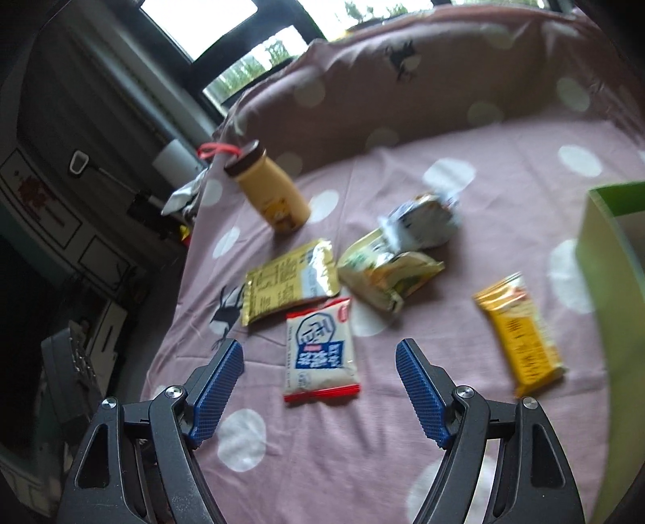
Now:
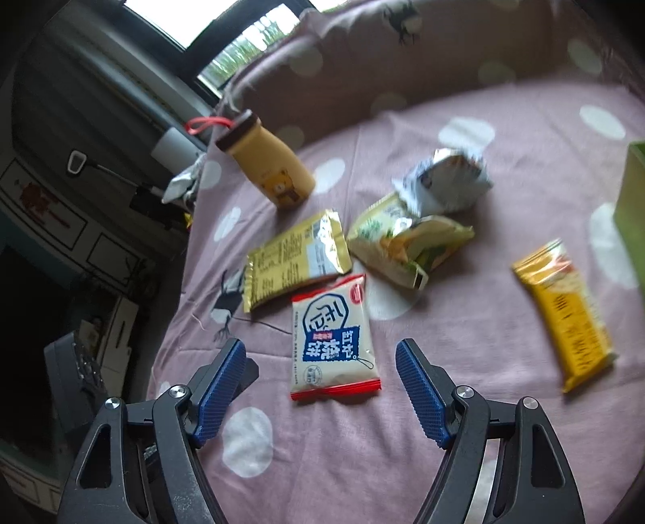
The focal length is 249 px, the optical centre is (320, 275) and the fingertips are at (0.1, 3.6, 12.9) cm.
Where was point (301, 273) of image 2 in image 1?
[295, 294]
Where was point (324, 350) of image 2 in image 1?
[314, 360]
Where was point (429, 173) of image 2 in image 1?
[409, 215]
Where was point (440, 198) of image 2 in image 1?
[417, 236]
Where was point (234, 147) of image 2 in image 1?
[241, 175]
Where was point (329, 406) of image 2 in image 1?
[316, 407]
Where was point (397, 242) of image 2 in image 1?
[378, 273]
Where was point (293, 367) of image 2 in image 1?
[286, 373]
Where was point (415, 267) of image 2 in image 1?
[391, 294]
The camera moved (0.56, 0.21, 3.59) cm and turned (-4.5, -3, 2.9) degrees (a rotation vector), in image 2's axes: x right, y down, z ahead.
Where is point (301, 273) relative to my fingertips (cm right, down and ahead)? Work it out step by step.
Match in image 1: (295, 294)
Lens distortion: small
With the camera's turn undone = (295, 294) rotated by (4.5, 3, -2.9) degrees = (309, 275)
Parallax in x = 309 − 301 = 8 px, too small to triangulate
Estimated depth ≈ 22.9 cm
Right of the camera = (x − centre x) × depth ÷ focal length = (301 − 320) × 22.9 ÷ 249 = -1.7 cm
Down from the camera = (y − centre y) × depth ÷ focal length = (273 − 275) × 22.9 ÷ 249 = -0.2 cm
Offset = (right, down, depth) − fingertips = (-1.7, -0.2, 22.9) − (0.1, 3.6, 12.9) = (-1.8, -3.8, 10.0) cm
Would the fingertips close on that exact spot? no
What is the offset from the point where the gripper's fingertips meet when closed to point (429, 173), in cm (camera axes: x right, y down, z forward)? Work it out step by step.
Match in image 1: (409, 215)
Lens distortion: too large to triangulate
Estimated depth ≈ 15.2 cm
Right of the camera ≈ 7.7 cm
Down from the camera ≈ -7.1 cm
Offset = (right, down, depth) − fingertips = (7.7, -7.1, 15.2) − (0.1, 3.6, 12.9) = (7.6, -10.7, 2.3) cm
Would the fingertips close on that exact spot? no
